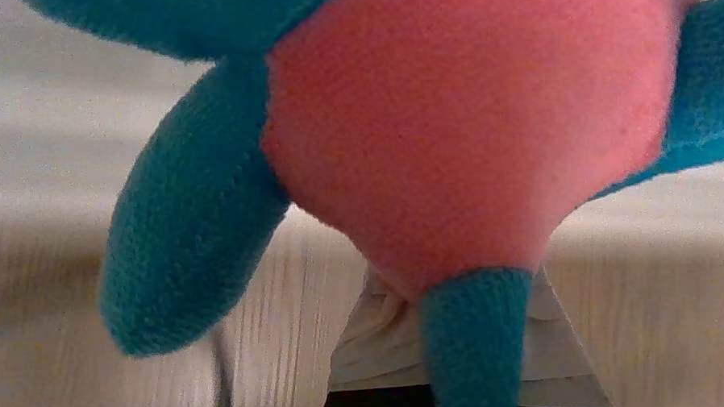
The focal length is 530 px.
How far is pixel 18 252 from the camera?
301 millimetres

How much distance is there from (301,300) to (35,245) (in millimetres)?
161

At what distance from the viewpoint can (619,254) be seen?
46.0 cm

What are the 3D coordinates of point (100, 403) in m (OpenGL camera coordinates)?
(-0.170, -0.130, -0.342)

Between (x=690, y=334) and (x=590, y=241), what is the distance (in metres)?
0.202

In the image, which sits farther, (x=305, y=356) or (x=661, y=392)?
(x=661, y=392)

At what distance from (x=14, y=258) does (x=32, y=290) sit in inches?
0.89

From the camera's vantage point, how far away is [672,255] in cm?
48.3

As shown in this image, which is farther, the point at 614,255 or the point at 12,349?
the point at 614,255

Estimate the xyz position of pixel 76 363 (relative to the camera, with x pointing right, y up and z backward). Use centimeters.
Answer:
(-17.7, -10.0, -33.1)

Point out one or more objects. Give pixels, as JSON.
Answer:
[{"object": "monster", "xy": [460, 99]}]

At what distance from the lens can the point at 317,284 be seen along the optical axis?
370 millimetres

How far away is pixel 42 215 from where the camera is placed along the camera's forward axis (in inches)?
11.70

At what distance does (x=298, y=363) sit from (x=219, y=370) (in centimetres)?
5.5

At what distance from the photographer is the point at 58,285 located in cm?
31.5

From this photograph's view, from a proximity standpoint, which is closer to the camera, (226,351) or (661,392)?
(226,351)

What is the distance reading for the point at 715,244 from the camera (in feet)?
1.634

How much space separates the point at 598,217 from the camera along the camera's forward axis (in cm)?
43.6
